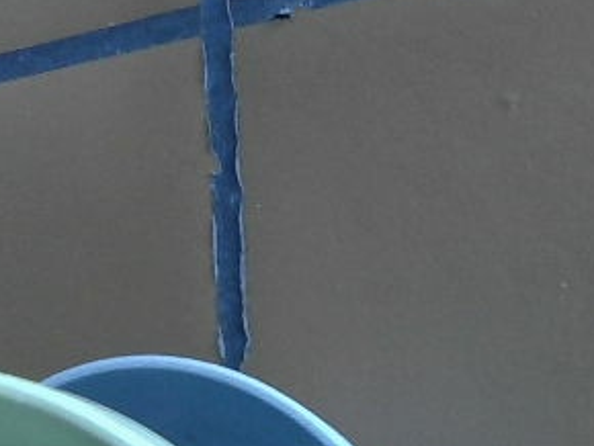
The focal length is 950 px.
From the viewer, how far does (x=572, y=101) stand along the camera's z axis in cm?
24.3

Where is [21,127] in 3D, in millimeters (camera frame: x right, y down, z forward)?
(-88, -30, 302)

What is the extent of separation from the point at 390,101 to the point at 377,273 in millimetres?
47

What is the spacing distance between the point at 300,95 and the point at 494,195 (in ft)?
0.20

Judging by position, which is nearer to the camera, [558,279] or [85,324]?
[558,279]

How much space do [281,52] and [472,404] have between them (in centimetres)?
11.2

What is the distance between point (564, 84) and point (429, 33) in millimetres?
39

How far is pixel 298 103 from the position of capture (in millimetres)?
269

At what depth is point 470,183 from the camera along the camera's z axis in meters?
0.25

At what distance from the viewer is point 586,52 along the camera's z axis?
24.3 centimetres

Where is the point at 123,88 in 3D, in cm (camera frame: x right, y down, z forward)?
(-5.3, -4.1, 29.0)

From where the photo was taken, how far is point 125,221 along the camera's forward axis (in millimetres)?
282

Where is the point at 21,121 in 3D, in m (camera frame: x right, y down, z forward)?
(-0.088, -0.032, 0.302)

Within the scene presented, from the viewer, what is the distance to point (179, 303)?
0.27 m

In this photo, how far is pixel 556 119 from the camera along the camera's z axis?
0.24 metres

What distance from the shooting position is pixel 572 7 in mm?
246

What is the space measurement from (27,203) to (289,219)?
8.9 centimetres

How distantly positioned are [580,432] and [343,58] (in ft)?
0.39

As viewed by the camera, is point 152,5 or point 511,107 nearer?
point 511,107

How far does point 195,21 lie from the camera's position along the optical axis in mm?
285

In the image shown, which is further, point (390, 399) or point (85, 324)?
point (85, 324)
